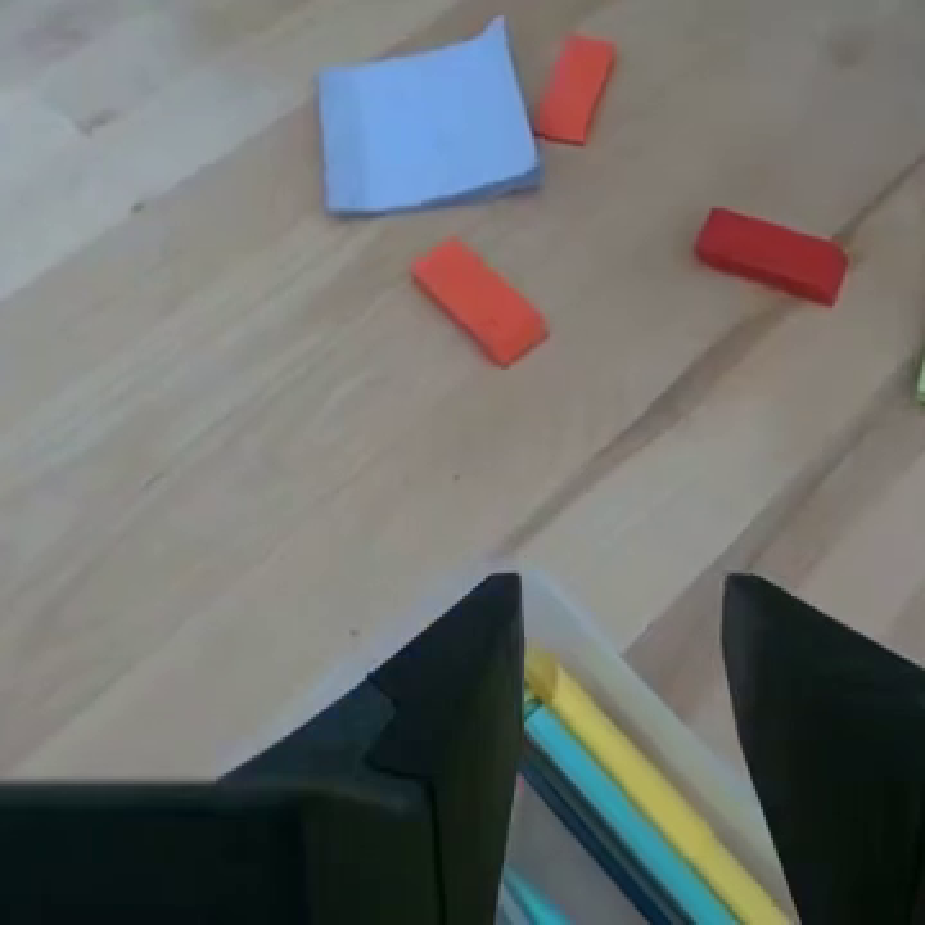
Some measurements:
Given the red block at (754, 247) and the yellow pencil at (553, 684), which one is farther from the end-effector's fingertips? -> the red block
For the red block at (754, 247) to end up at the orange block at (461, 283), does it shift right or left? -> left
